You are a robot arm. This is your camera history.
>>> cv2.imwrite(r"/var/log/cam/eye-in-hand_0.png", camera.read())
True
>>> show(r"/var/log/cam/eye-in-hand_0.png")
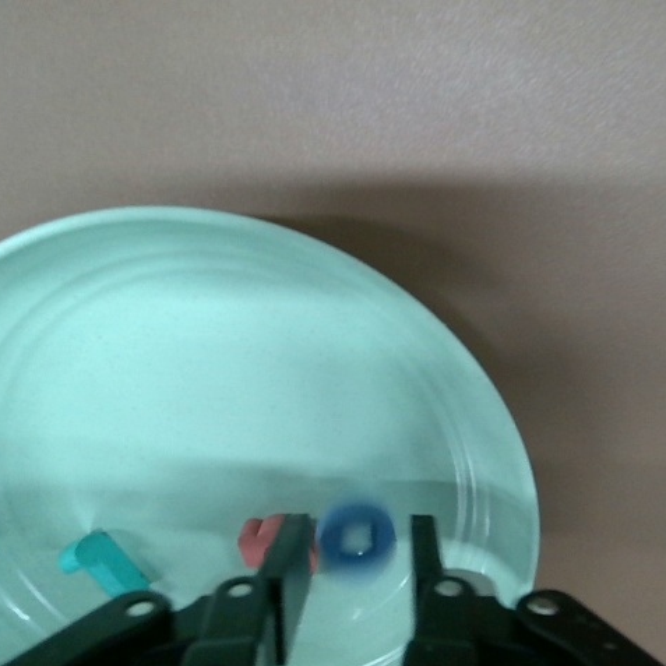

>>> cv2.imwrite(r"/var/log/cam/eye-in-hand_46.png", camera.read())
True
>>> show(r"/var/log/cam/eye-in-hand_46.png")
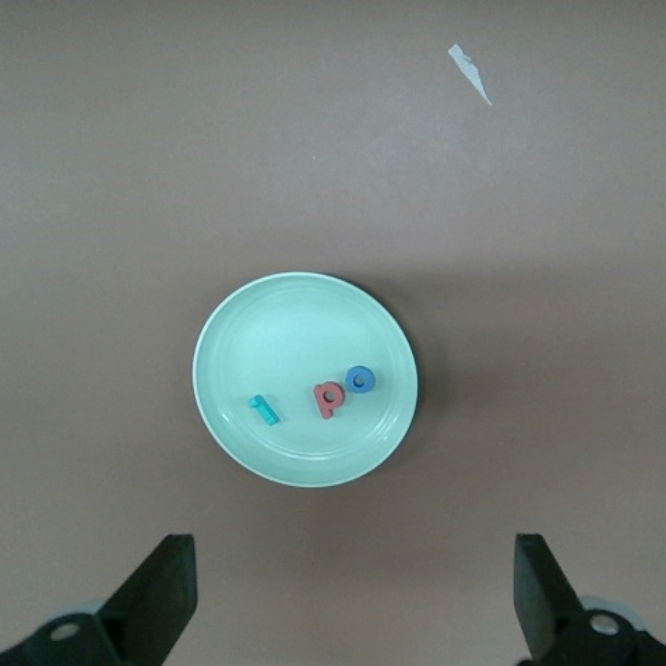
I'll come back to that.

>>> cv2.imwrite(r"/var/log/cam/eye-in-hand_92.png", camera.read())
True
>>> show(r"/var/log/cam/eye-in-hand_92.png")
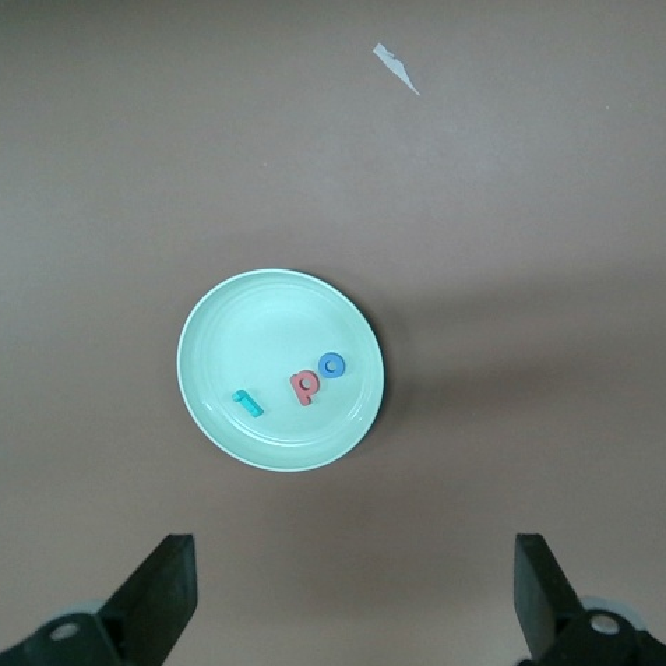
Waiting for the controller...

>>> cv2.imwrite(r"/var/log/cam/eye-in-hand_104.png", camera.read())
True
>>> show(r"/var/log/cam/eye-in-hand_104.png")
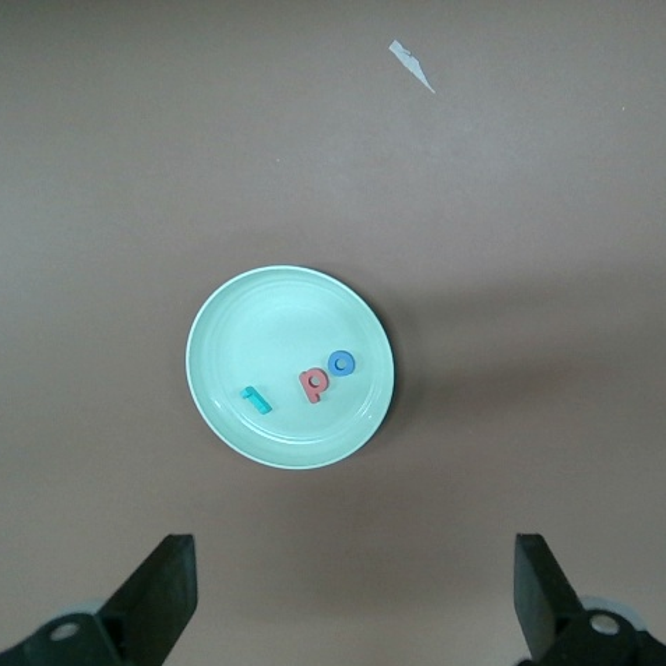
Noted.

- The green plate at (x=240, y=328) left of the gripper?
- yes
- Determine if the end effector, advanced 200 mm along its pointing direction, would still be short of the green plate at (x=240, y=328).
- yes
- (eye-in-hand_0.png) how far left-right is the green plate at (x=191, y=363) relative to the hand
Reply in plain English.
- Around 51 mm to the left.
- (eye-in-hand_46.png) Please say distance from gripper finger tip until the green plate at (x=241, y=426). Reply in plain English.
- Roughly 363 mm.
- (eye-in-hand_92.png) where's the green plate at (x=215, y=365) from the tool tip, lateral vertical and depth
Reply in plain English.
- 163 mm to the left, 6 mm up and 369 mm forward to reach the green plate at (x=215, y=365).
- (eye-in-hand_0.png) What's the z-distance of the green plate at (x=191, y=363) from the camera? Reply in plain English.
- Around 166 mm.
